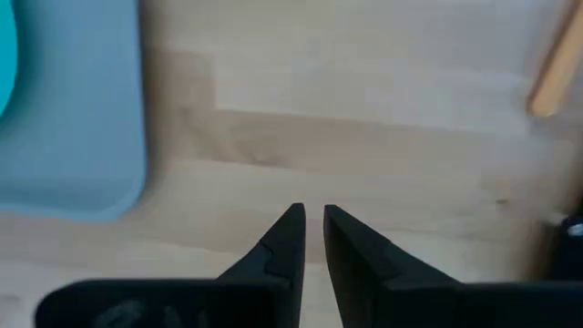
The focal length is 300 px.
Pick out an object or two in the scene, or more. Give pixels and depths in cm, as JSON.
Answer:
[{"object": "tray", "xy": [74, 137], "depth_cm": 28.8}]

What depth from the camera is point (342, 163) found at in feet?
0.85

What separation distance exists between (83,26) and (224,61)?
0.436 ft

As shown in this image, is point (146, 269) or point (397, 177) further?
point (146, 269)

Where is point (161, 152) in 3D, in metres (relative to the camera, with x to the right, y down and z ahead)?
(-0.123, -0.011, 0.279)

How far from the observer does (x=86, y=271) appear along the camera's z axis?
12.90 inches

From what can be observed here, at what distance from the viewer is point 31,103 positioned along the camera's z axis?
28.6cm

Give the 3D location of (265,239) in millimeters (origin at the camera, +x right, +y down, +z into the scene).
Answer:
(-6, 18, 72)

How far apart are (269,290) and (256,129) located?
0.766 ft

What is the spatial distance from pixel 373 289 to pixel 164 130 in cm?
25.7

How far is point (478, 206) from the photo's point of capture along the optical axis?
0.828ft

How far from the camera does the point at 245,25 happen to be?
24.1cm

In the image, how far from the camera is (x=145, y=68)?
261 mm

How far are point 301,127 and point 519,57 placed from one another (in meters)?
0.17

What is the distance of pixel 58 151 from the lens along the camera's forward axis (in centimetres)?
29.5

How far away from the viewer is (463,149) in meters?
0.24

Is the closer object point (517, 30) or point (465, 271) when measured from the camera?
point (517, 30)
